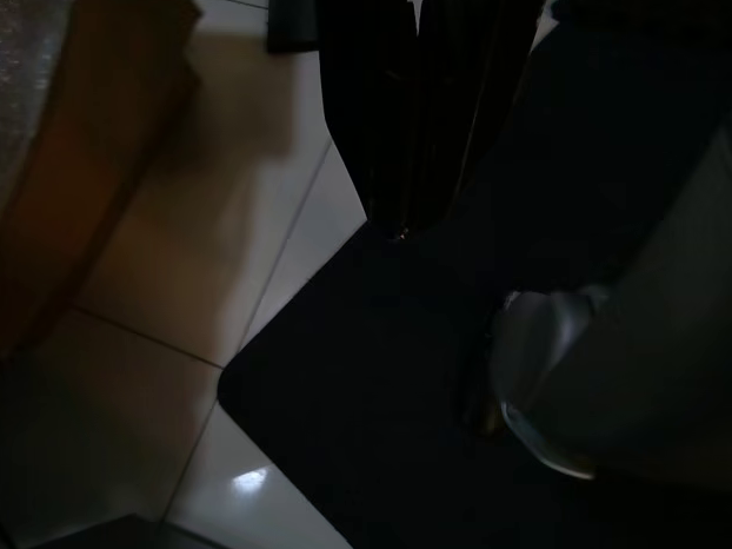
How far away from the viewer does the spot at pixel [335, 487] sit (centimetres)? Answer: It's about 54.9 cm away.
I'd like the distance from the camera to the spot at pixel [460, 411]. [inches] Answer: The camera is 22.1 in from the spot at pixel [460, 411].
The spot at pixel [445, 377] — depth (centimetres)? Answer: Depth: 57.4 cm.
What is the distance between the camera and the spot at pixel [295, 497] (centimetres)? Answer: Roughly 55.6 cm.
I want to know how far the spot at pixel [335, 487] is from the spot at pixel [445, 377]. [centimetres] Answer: Estimated: 18.6 cm.
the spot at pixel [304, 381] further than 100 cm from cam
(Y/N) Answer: N
